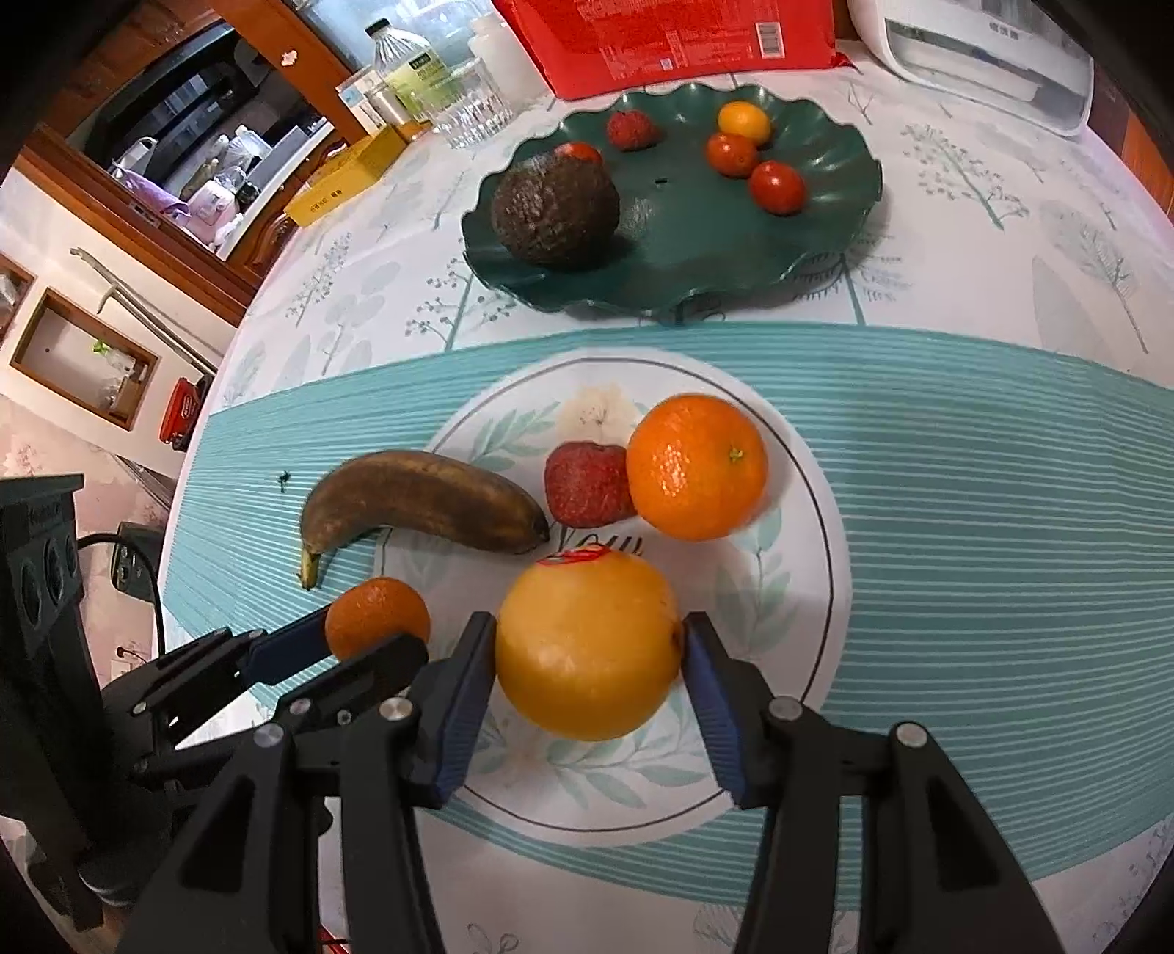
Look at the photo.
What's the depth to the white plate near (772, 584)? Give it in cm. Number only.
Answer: 14.0
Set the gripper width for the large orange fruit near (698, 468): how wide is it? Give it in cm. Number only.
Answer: 4.2
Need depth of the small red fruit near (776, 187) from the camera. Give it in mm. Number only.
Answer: 160
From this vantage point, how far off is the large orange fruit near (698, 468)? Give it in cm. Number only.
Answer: 12.2
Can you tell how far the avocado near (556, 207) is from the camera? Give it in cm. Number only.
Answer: 16.7
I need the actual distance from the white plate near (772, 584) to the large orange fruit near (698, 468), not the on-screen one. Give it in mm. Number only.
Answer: 51
